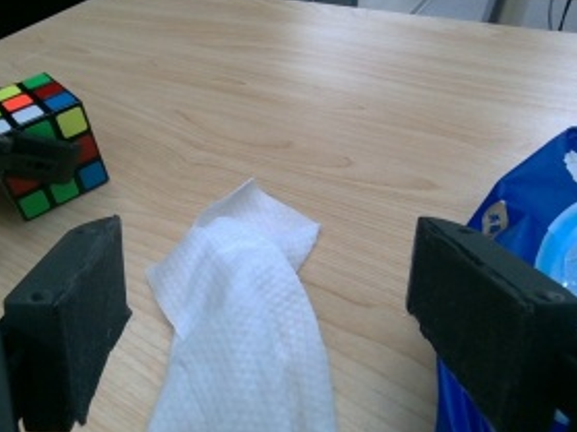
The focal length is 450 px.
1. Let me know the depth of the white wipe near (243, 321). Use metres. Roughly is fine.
0.19 m
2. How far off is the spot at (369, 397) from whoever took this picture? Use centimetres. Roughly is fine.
18 cm
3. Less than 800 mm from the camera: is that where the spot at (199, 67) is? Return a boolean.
true
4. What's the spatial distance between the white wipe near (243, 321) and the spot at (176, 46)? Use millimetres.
319 mm
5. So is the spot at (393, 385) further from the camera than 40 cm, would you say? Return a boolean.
false
